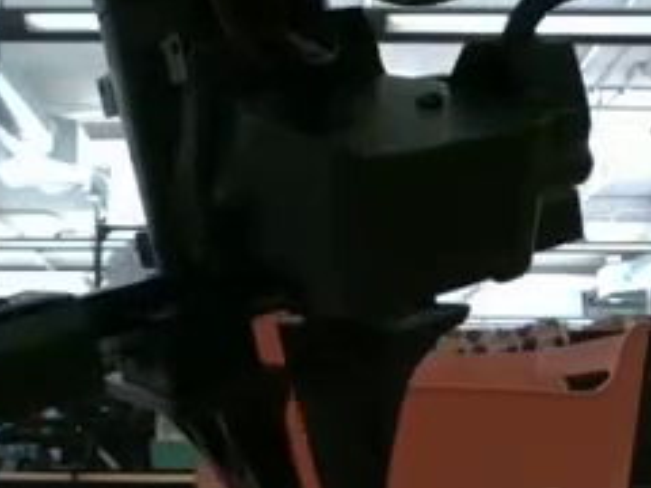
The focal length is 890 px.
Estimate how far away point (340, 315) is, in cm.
24.8
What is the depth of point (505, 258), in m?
0.174
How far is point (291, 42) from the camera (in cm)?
20.1
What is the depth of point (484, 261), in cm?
17.1
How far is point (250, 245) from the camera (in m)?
0.197
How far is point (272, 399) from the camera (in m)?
0.212
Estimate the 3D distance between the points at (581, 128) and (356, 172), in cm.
6.1
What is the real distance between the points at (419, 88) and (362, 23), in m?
0.030
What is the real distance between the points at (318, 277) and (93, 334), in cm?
4.8
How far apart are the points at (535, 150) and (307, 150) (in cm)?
4.3
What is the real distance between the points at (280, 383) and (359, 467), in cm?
5.1
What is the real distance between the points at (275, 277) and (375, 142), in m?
0.072
